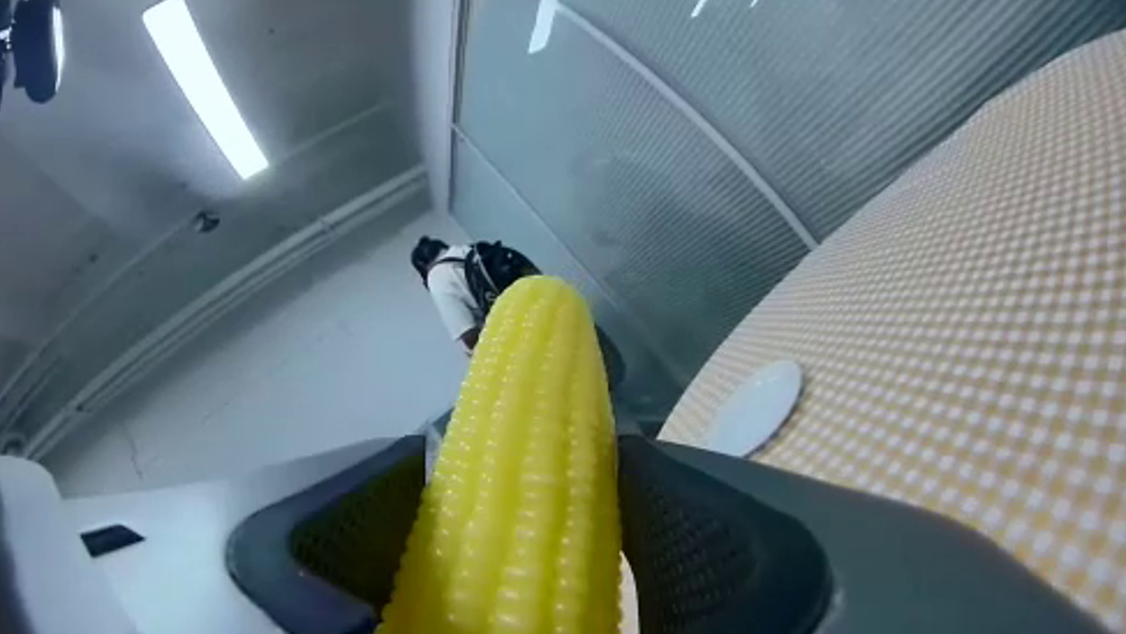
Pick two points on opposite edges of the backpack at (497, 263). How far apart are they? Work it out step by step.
Physical size ≈ 26.2 cm
Edge pixels: (469, 288), (513, 250)
Size in the image = √((513 - 469)² + (288 - 250)²) = 58 px
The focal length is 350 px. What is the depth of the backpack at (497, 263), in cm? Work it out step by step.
Depth = focal length · physical size / size in the image = 350 · 26.2 / 58 = 158.1 cm
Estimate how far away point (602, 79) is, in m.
1.134
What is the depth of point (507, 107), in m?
1.648
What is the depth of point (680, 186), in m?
1.139
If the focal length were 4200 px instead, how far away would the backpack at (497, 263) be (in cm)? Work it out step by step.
Depth = focal length · physical size / size in the image = 4200 · 26.2 / 58 = 1897.2 cm
